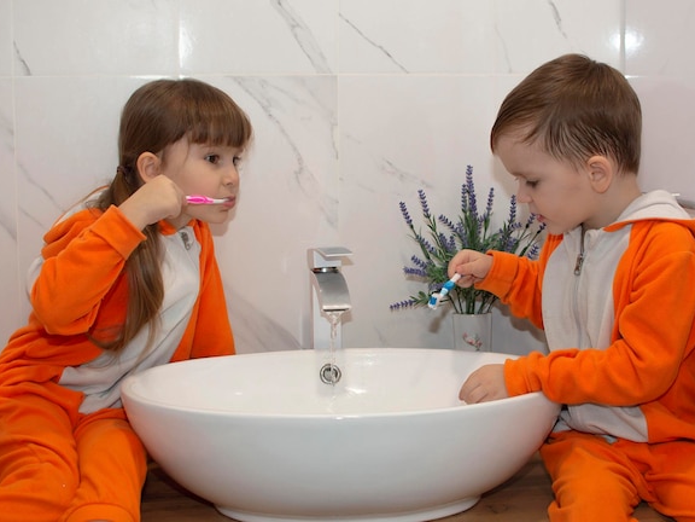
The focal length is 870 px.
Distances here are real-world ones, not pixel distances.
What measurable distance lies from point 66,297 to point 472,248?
712 mm

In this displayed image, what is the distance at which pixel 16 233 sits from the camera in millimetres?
1518

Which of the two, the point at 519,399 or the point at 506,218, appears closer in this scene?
the point at 519,399

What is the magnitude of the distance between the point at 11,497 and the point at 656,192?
96cm

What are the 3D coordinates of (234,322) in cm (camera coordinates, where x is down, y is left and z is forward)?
(11, 20, 159)

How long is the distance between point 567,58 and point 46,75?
2.84ft

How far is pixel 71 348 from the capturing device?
133 cm

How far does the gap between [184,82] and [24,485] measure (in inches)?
26.5

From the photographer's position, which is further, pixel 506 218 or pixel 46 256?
pixel 506 218

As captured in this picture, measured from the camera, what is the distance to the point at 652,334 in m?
1.15

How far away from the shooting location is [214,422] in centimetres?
102

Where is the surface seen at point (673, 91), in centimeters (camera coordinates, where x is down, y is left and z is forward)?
(-27, -52, 139)

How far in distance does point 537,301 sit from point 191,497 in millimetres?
648

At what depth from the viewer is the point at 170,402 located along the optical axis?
1.17 m

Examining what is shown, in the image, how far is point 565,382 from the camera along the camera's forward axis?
1148 mm

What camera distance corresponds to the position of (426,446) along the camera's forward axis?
103cm

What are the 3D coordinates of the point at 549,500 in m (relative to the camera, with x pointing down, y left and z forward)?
(0.33, -0.28, 1.22)

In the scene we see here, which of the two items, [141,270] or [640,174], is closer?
[141,270]

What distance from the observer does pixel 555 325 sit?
4.56ft

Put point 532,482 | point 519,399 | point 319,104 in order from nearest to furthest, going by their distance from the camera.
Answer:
1. point 519,399
2. point 532,482
3. point 319,104

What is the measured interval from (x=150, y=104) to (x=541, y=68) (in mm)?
614

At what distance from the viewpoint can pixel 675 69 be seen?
1.38 m

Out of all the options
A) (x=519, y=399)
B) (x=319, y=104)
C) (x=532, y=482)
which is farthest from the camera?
(x=319, y=104)
